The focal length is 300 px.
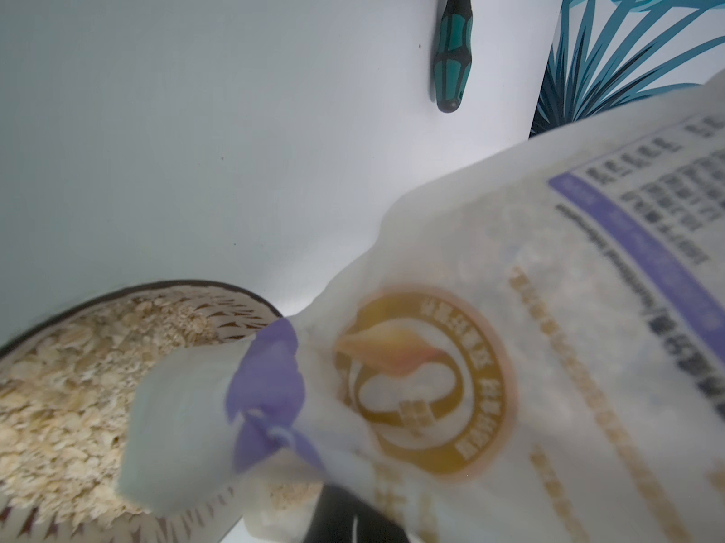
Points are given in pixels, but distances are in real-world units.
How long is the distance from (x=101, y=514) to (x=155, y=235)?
10.5cm

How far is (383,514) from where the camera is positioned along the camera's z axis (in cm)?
6.0

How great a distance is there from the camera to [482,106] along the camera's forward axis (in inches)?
14.41

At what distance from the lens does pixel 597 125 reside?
0.073m

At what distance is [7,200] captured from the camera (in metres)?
0.094

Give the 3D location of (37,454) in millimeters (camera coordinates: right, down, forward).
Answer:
(-111, 59, 100)

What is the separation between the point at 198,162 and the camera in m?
0.136

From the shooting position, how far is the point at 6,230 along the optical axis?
96 mm

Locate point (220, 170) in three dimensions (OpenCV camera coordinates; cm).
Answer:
(-6.9, -4.6, 14.5)

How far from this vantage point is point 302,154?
0.180 m

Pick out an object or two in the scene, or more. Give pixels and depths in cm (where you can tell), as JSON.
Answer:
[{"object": "bag", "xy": [554, 329]}, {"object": "filled bowl", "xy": [182, 285], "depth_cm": 9.1}]

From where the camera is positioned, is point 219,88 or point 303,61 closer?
point 219,88

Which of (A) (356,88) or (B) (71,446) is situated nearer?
(B) (71,446)

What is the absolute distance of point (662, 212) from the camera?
0.176 ft

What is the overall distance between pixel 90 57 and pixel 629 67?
68.9cm

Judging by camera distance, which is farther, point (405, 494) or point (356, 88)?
point (356, 88)

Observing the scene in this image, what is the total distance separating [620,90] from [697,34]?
0.307 ft

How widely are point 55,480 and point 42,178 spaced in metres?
0.100
